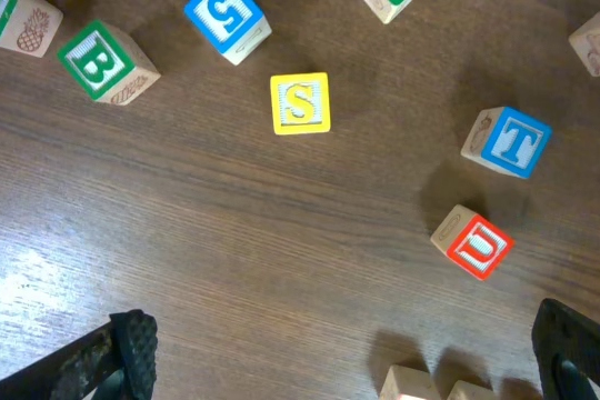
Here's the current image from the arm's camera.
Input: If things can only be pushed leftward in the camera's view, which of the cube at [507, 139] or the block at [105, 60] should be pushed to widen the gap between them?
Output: the block
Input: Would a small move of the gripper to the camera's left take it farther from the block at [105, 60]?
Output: no
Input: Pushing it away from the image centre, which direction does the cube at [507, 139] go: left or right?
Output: right
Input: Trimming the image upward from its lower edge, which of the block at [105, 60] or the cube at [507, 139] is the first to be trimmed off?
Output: the cube
